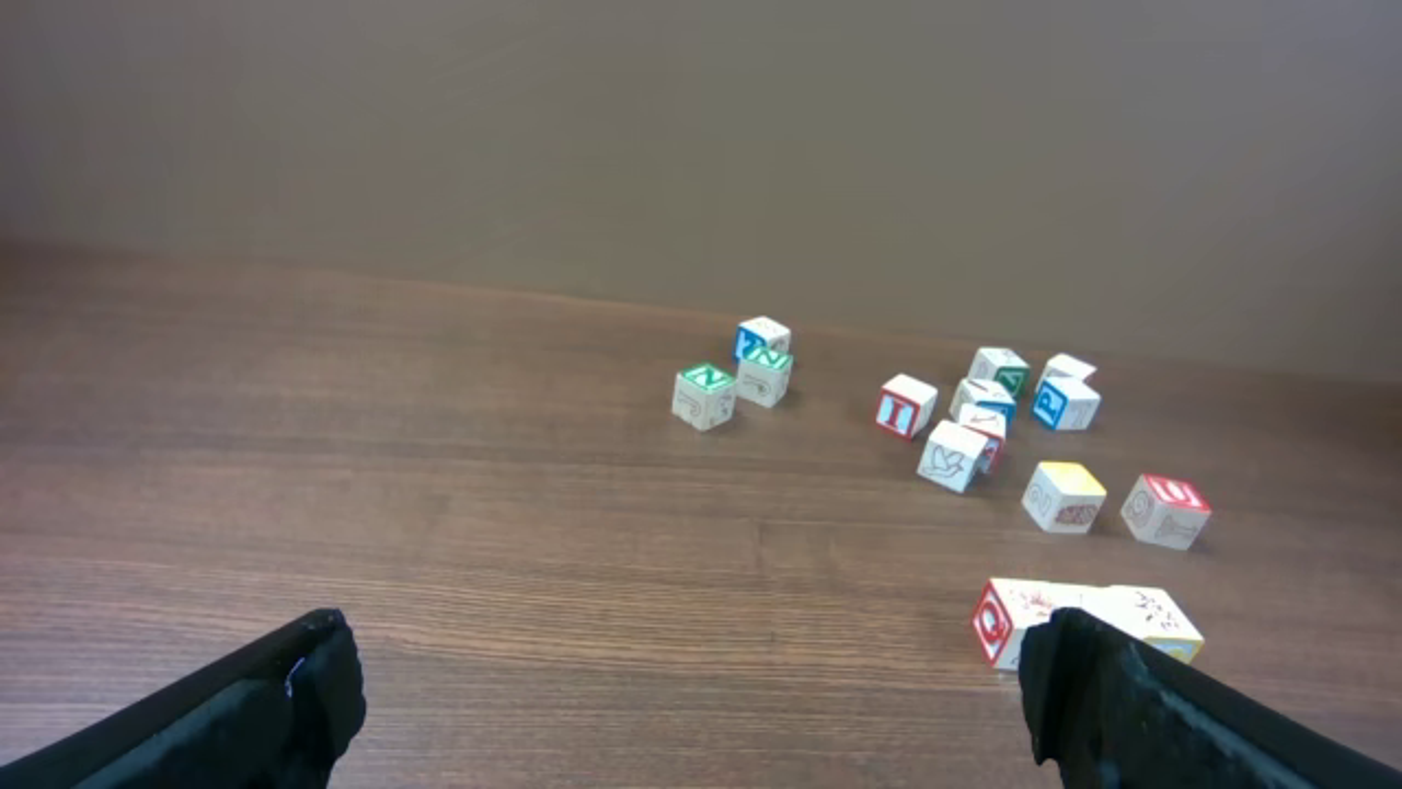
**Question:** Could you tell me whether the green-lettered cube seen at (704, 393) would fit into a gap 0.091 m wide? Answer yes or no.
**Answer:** yes

